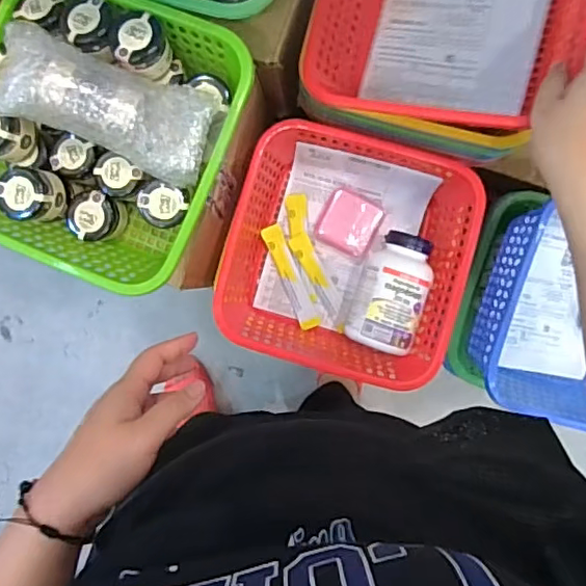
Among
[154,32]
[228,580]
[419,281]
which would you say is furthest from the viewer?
[419,281]

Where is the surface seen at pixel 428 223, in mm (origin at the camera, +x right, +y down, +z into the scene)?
(141, -76, 638)

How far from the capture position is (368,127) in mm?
550

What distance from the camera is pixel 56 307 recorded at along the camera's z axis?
53.69 inches

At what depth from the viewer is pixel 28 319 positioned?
1.376 meters

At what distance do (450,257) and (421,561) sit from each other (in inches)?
14.83

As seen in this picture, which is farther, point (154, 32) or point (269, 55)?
point (269, 55)

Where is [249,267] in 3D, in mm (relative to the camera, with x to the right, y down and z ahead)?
(-48, -30, 627)

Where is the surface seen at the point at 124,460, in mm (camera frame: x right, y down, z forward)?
(-108, 104, 376)

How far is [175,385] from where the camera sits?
1.302 m

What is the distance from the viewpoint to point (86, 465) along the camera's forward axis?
370mm

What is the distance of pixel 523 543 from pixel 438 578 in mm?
151

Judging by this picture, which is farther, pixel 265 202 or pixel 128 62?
pixel 265 202

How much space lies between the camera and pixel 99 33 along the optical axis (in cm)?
45.2

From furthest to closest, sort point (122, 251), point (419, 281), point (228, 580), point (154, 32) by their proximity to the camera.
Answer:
point (419, 281) > point (122, 251) > point (154, 32) > point (228, 580)

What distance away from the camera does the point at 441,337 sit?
578mm

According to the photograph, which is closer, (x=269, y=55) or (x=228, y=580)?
(x=228, y=580)

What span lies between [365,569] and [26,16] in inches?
18.08

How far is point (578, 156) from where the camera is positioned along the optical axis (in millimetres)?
403

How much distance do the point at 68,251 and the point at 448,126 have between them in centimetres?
34.7

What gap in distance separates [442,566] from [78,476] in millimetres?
224

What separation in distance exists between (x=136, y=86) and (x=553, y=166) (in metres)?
0.306

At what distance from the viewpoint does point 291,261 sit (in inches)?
24.70
